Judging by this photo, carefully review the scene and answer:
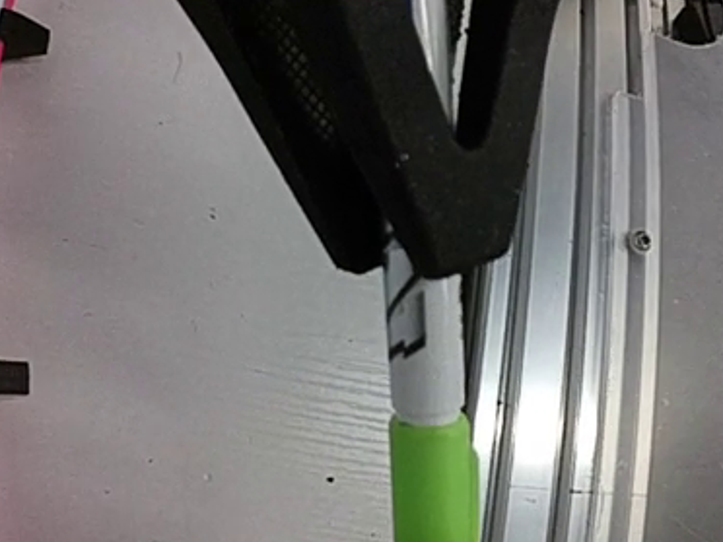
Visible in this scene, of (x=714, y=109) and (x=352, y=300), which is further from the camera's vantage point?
(x=714, y=109)

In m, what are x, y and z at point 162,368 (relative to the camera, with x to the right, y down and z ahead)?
(-0.082, 0.040, 0.264)

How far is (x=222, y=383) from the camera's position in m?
0.267

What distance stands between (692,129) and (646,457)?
18.4 centimetres

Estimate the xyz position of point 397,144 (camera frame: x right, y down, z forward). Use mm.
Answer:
(4, -13, 68)

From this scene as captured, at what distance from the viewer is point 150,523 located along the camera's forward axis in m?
0.247

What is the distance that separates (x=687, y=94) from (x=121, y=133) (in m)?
0.304

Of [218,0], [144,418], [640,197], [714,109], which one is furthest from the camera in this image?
[714,109]

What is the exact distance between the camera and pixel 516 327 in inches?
11.22

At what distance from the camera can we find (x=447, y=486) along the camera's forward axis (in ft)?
0.280

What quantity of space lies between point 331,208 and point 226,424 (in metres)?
0.197

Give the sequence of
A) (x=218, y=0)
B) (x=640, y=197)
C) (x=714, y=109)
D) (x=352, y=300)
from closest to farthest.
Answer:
(x=218, y=0) → (x=352, y=300) → (x=640, y=197) → (x=714, y=109)

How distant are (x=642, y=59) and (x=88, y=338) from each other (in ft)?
1.048

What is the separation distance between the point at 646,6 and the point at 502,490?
11.40 inches

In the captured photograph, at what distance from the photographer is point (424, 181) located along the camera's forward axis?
72 millimetres

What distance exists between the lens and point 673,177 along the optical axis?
321 mm

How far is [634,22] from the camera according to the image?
0.344 m

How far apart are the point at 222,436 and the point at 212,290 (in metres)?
0.061

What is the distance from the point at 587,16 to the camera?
33.9 centimetres

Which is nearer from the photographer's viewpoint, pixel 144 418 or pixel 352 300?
pixel 144 418

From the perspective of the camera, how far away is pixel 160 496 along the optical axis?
250 mm

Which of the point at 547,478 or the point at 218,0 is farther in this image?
the point at 547,478

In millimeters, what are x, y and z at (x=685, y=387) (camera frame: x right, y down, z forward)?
(155, 58, 291)
